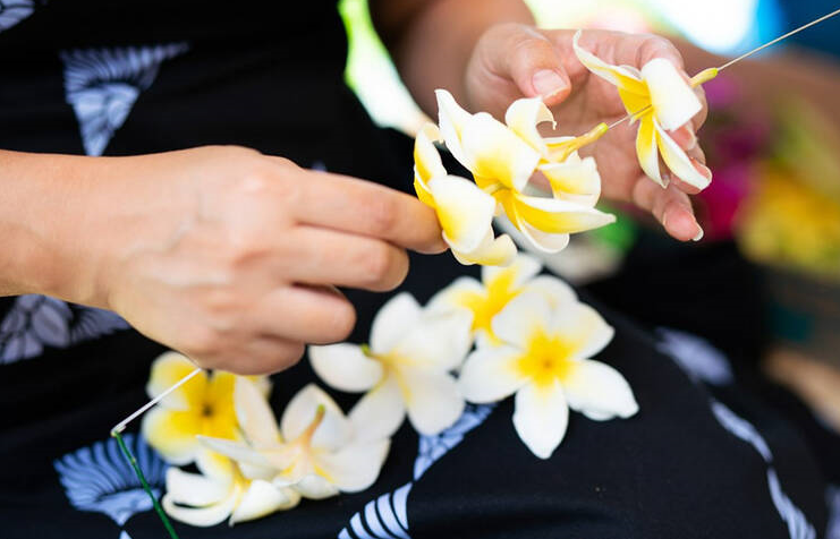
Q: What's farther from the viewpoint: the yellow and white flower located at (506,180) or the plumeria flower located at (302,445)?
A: plumeria flower
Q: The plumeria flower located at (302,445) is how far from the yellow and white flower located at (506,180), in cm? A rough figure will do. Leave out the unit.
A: 14
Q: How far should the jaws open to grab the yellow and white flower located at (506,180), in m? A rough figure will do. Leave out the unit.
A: 0.07
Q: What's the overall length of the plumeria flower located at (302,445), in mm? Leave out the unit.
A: 71
